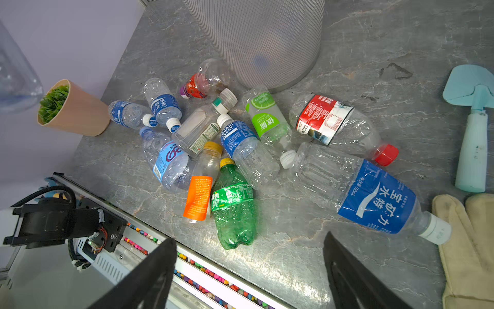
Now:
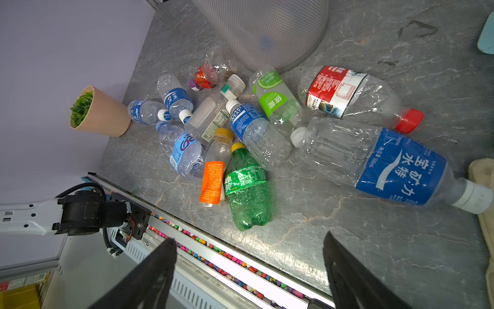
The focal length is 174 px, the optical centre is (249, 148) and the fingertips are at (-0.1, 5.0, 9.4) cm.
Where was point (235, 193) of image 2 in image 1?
[222, 210]
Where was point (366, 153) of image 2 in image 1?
[348, 181]
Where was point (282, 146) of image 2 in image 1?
[272, 168]
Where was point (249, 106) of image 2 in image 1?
[241, 124]
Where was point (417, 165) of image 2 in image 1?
[392, 199]
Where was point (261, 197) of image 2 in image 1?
[247, 215]
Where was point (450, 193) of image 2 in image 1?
[418, 225]
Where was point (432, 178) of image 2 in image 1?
[404, 211]
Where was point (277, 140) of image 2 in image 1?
[267, 161]
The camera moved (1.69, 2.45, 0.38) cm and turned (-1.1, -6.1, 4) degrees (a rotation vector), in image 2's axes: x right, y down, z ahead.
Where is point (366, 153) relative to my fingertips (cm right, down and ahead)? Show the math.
Same point in image 1: (348, 181)
Lens distortion: small, but non-square pixels can throw off triangulation
Estimated depth ≈ 24.4 cm
Right of the camera = (x − centre x) × depth / focal length = (366 − 249) × 24.4 / 174 = 16.4 cm
Down from the camera = (y − centre y) × depth / focal length = (153 − 148) × 24.4 / 174 = 0.7 cm
From the fingertips = (right, down, depth) − fingertips = (16.4, 0.7, 24.4) − (-0.1, 5.0, 9.4) = (16.5, -4.3, 15.0) cm
Between the fingers? no
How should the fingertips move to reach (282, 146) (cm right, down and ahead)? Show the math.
Same point in image 1: (272, 168)
Lens distortion: small, but non-square pixels can throw off triangulation
Estimated depth ≈ 28.5 cm
Right of the camera = (x − centre x) × depth / focal length = (282 − 249) × 28.5 / 174 = 5.4 cm
Down from the camera = (y − centre y) × depth / focal length = (146 − 148) × 28.5 / 174 = -0.3 cm
From the fingertips = (right, down, depth) − fingertips = (5.4, -0.3, 28.5) − (-0.1, 5.0, 9.4) = (5.5, -5.3, 19.1) cm
Between the fingers? no
